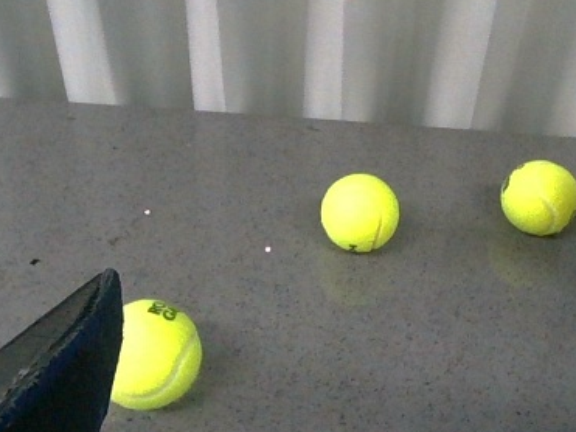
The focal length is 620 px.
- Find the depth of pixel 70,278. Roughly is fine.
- 0.50 m
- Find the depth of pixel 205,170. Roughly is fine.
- 0.64 m
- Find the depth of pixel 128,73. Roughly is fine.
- 0.75 m
